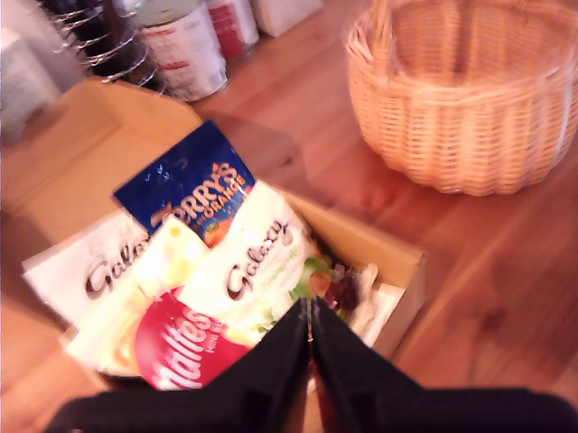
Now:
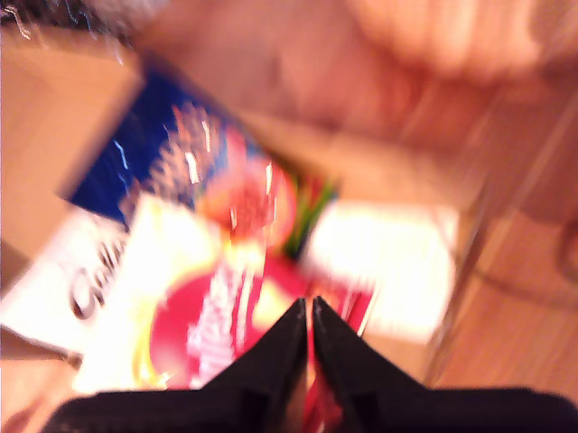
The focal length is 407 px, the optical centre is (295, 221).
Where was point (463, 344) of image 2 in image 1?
hidden
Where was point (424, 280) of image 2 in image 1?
hidden
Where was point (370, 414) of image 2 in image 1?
on the gripper
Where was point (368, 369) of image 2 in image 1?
on the gripper
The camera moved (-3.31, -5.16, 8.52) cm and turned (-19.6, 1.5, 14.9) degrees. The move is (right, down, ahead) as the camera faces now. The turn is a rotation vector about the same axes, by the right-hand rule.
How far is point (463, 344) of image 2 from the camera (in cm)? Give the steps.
Same point in image 1: hidden, so can't triangulate
Depth by eye ≈ 23.3 cm
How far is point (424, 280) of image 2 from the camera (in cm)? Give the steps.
Same point in image 1: hidden, so can't triangulate
Depth by eye ≈ 24.7 cm
